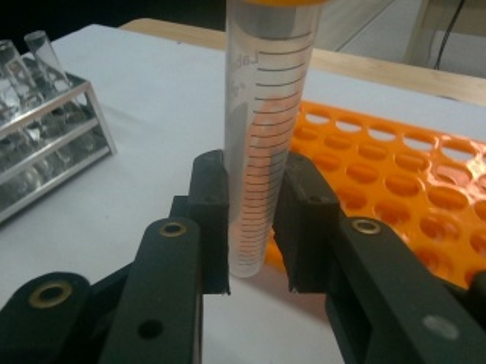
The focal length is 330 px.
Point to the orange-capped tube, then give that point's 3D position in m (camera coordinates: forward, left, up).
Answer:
[266,137], at (0.065, -0.005, 0.009)

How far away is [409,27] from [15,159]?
2447mm

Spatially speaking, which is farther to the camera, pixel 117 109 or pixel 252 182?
pixel 117 109

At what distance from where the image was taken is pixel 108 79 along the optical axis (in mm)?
407

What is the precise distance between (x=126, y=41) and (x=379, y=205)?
1.504 ft

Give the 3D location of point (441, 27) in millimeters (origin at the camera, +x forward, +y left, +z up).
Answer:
(1282, -749, 585)

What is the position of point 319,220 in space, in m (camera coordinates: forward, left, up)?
(0.076, -0.017, -0.009)

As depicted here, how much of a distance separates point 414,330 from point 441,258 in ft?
0.421

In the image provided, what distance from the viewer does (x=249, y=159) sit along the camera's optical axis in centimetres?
7.0

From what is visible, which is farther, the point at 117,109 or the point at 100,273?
the point at 117,109

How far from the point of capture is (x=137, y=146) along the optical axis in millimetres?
308

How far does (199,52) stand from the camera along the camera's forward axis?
451mm

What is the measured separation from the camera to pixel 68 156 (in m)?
0.270

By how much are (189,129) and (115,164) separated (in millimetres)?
77

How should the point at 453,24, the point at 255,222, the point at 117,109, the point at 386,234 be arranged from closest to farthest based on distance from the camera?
the point at 386,234
the point at 255,222
the point at 117,109
the point at 453,24

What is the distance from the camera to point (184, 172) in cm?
28.1

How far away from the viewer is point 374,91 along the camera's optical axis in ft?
1.158

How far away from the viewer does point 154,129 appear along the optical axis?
32.7 centimetres
